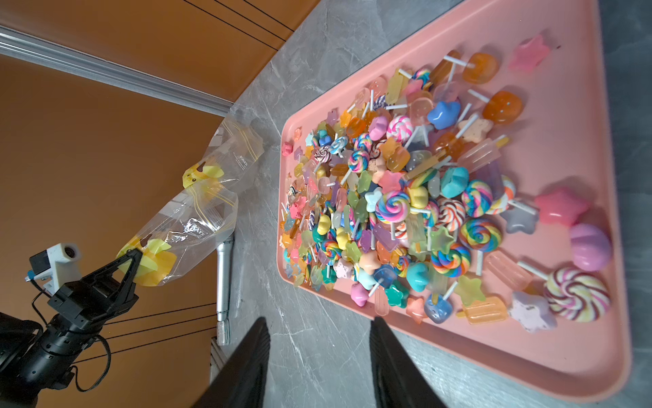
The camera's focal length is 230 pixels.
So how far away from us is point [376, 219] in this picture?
231 mm.

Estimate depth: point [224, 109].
800 mm.

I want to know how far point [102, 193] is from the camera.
607 mm.

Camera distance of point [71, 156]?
577 mm.

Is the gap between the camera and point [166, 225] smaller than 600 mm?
Yes.

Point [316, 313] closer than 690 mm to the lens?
Yes.

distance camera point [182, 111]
739 mm.

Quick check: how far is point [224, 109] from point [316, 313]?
720 mm.

